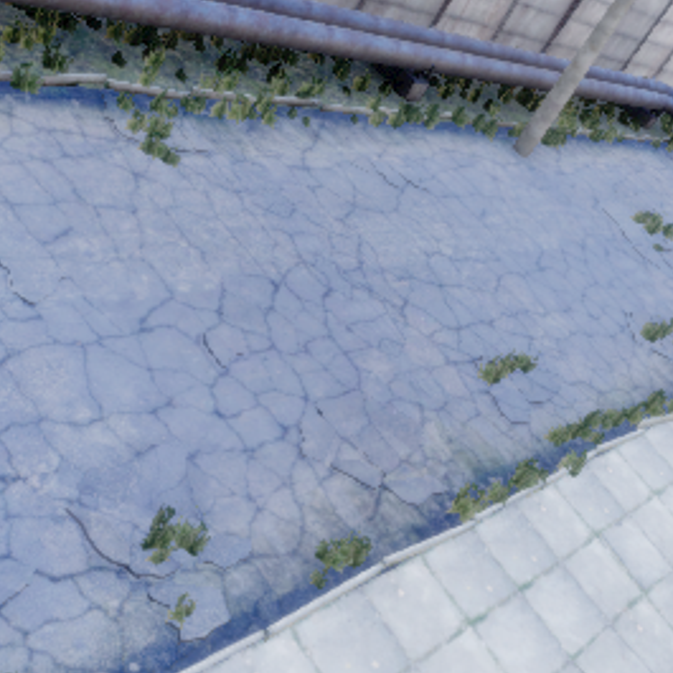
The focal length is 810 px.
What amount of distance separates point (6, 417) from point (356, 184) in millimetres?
8437

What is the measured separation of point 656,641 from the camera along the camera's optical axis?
10.2 m

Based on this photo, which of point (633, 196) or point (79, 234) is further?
point (633, 196)

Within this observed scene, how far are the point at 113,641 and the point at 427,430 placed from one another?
513 cm

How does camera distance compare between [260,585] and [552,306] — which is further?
[552,306]

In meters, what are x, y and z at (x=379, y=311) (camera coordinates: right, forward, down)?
(0.75, 12.78, -0.40)

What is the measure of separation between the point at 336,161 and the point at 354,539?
28.0ft

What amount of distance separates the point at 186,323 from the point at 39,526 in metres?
3.44

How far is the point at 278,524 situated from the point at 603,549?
4900mm

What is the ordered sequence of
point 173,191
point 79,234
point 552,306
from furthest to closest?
point 552,306, point 173,191, point 79,234

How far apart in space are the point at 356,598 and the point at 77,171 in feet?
23.2

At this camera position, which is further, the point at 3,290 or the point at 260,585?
the point at 3,290

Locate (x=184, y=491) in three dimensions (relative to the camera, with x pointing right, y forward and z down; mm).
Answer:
(-1510, 8821, 1611)

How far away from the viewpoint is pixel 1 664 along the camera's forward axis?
7041 millimetres

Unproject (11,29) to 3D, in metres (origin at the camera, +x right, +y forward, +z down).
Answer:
(-4.82, 13.39, -4.70)

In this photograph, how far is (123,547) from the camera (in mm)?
8161

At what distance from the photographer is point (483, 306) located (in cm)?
1431

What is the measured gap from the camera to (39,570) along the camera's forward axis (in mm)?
7717

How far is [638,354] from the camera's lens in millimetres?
15693

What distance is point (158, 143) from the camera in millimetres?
12840

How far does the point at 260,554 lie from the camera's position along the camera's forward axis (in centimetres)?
874

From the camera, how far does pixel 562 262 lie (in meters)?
17.0

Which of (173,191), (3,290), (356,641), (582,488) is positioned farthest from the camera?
(173,191)
